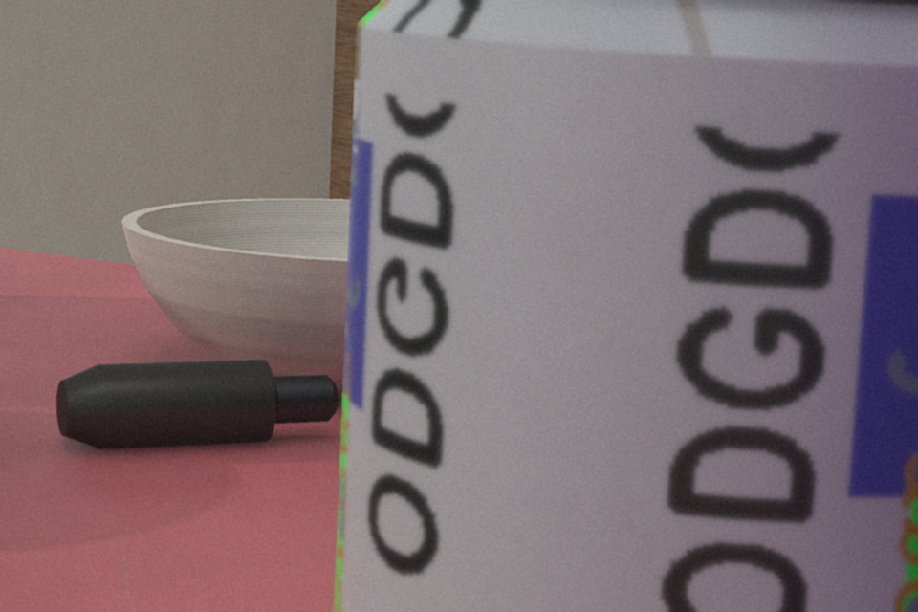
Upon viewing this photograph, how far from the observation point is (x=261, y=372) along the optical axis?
1.352 feet

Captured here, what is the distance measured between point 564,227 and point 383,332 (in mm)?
28

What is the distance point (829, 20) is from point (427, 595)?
2.67 inches

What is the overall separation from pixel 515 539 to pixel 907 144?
0.169ft

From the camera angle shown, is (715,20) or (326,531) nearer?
(715,20)

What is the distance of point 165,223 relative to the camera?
1.615ft

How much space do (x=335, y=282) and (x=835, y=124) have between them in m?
0.24

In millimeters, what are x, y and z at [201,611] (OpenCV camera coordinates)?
(-37, 44, 312)

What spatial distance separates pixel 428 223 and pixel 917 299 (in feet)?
0.15

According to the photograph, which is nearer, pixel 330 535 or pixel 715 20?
pixel 715 20

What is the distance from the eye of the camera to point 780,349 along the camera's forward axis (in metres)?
0.19

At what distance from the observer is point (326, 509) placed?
0.37 metres

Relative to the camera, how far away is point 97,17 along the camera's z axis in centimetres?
397.6

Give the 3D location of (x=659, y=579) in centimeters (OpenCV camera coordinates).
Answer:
(1.8, 2.5, 19.9)

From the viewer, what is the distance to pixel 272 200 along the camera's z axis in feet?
1.70

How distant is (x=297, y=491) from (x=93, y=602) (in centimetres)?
7.3

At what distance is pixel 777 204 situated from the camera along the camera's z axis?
7.56 inches

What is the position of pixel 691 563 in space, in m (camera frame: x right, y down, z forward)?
(0.021, 0.024, 0.198)

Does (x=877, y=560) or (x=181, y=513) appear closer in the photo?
(x=877, y=560)

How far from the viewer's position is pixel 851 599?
7.82 inches

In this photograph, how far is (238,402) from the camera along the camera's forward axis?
40.8cm
